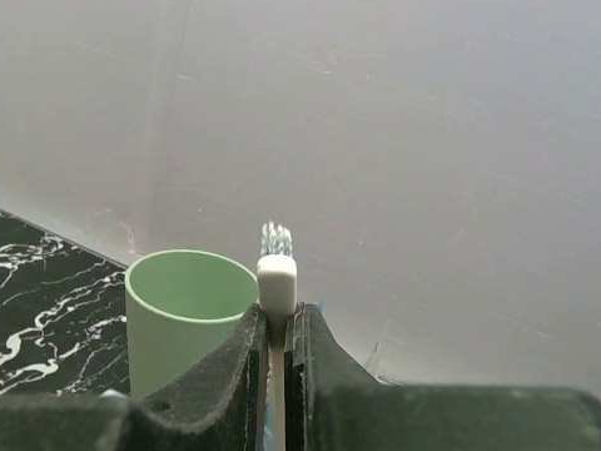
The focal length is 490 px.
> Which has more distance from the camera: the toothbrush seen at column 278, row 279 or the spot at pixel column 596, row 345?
The spot at pixel column 596, row 345 is further away.
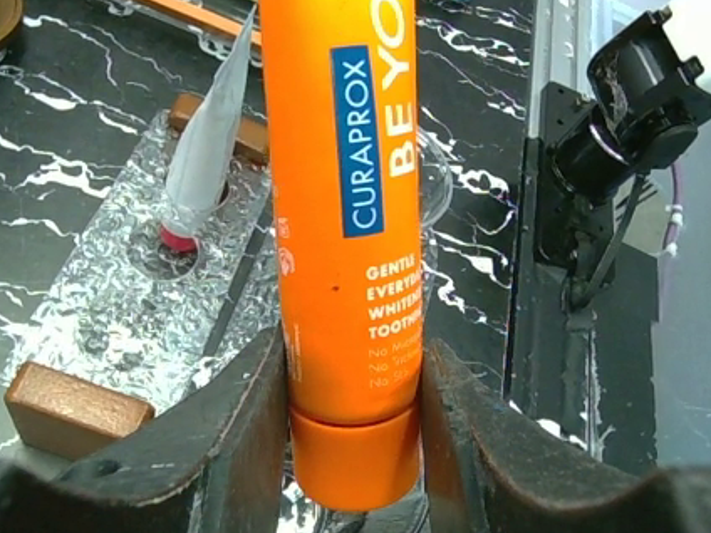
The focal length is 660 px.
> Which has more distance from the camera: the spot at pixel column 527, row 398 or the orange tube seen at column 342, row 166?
The spot at pixel column 527, row 398 is further away.
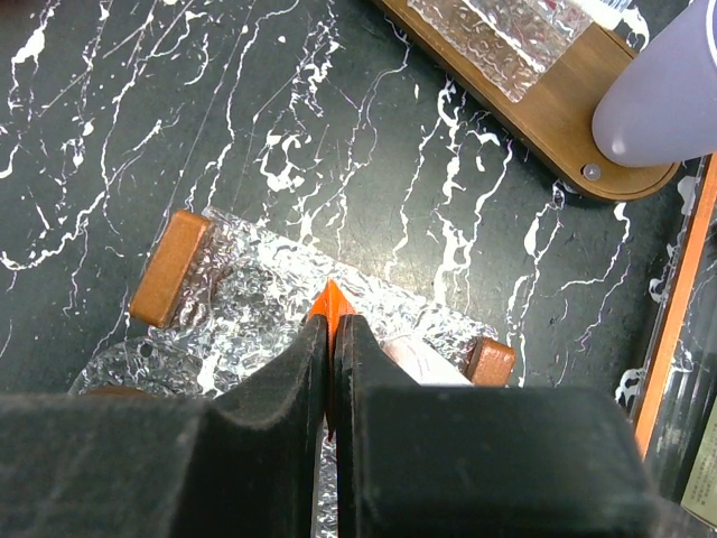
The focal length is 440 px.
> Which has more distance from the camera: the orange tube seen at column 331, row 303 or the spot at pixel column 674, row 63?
The spot at pixel column 674, row 63 is further away.
